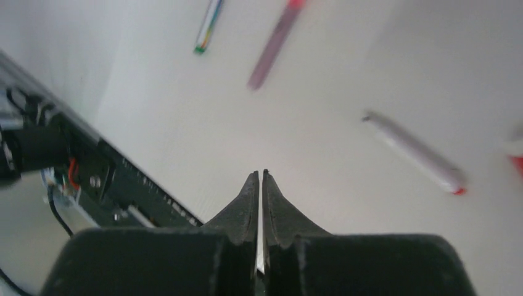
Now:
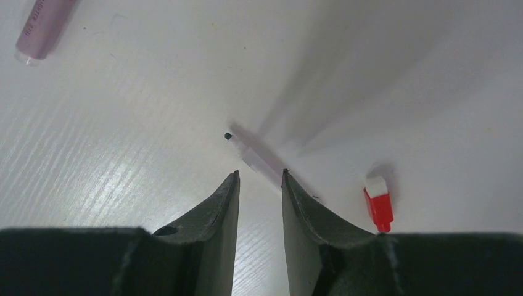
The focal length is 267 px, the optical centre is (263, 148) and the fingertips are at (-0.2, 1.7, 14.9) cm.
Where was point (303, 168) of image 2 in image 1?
[435, 139]
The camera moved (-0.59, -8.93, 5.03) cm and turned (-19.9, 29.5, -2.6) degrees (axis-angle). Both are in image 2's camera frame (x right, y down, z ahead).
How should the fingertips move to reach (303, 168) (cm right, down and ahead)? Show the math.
Same point in image 1: (435, 139)
Lens distortion: small
Without the rotation = (435, 139) rotated by (19.9, -29.5, 2.6) degrees = (285, 53)
Disparity in y = 53 − 168 = -115 px
Pixels from centre = 53 − 148 = -95 px
Depth = (focal length × move down − pixels from centre × move ahead) / disparity = (267 × (-8.93) − (-95) × 5.03) / (-115) = (-2384.31 − (-477.85)) / (-115) = -1906.46 / (-115) = 16.6 cm
Right of the camera = (x − centre x) × depth / focal length = (303 − 263) × 16.6 / 267 = 2.5 cm
Down from the camera = (y − centre y) × depth / focal length = (168 − 148) × 16.6 / 267 = 1.2 cm
Offset = (right, down, depth) − fingertips = (2.5, 1.2, 16.6) − (-0.2, 1.7, 14.9) = (2.7, -0.5, 1.7) cm
If I closed now, would that point be between the fingertips? maybe
